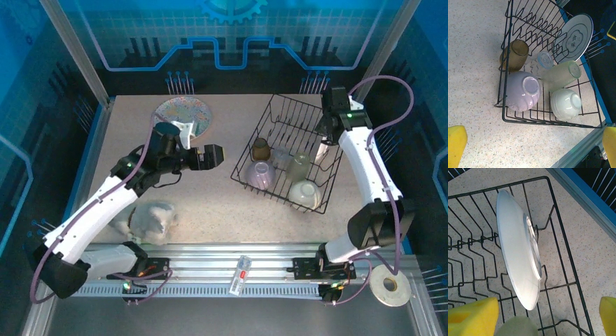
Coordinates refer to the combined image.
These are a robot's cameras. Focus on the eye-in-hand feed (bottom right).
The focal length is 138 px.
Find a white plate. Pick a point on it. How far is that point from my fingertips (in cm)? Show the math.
Where the fingertips would meet: pixel (548, 304), depth ≈ 9.3 cm
White plate: pixel (516, 248), depth ≈ 15.9 cm
Ahead = object depth − fingertip depth = 15.9 − 9.3 = 6.6 cm
Right of the fingertips ≈ -3.6 cm
Down from the fingertips ≈ -4.0 cm
Straight-line distance = √(ahead² + right² + down²) = √(6.6² + (-3.6)² + (-4.0)²) = 8.5 cm
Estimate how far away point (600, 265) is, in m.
0.337
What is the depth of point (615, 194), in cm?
34.3
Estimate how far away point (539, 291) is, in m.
0.220
